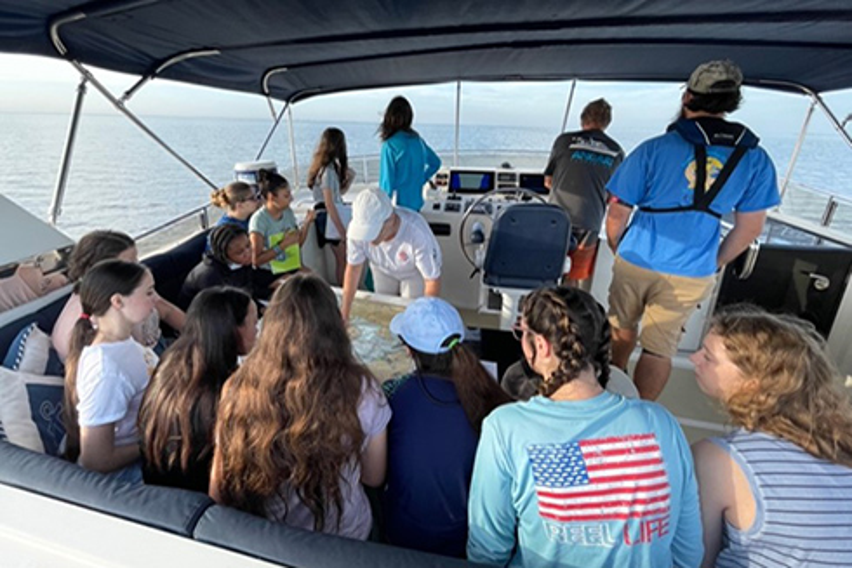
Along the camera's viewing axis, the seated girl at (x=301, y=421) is 150.5 cm out.
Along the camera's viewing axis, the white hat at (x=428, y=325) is 164.4 cm out.
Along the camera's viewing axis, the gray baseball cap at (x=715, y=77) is 222.7 cm out.
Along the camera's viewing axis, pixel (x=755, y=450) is 137.4 cm out.
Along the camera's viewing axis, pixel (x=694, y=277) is 253.7 cm out.
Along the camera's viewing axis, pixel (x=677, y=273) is 253.3 cm out.
